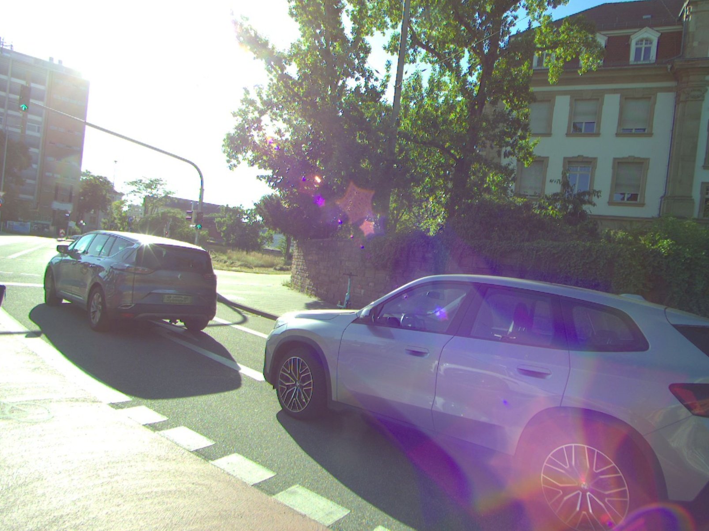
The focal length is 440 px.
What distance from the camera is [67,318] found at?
27.6ft

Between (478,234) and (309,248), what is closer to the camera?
(478,234)

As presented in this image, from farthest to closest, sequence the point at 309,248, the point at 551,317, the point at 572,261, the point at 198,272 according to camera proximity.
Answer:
1. the point at 309,248
2. the point at 572,261
3. the point at 198,272
4. the point at 551,317

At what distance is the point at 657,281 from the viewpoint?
330 inches

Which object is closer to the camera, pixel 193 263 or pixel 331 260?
pixel 193 263

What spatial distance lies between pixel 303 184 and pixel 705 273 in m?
14.9

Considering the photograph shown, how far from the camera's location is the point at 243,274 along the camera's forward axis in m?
29.9

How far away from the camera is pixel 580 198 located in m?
11.9

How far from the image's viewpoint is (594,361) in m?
2.81

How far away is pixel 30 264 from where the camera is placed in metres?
19.4

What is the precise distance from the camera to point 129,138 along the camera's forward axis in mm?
18241

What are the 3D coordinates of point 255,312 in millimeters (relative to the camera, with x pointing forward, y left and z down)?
(12738, 2828, 1294)

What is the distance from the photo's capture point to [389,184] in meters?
16.2

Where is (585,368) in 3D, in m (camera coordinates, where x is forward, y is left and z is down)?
(2.78, -1.53, 0.65)

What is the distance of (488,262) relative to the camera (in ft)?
35.9

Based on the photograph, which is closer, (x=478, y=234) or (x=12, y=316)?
(x=12, y=316)

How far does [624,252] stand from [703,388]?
7.22 meters

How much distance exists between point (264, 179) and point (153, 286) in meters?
13.0

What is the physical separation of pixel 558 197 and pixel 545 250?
3010mm

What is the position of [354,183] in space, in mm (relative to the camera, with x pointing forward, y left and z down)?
(16832, -23, -3018)

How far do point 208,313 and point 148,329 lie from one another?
4.46 feet

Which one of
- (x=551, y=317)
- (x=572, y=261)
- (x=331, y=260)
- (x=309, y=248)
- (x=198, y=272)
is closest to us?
(x=551, y=317)

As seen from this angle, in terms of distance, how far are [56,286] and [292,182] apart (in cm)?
1097
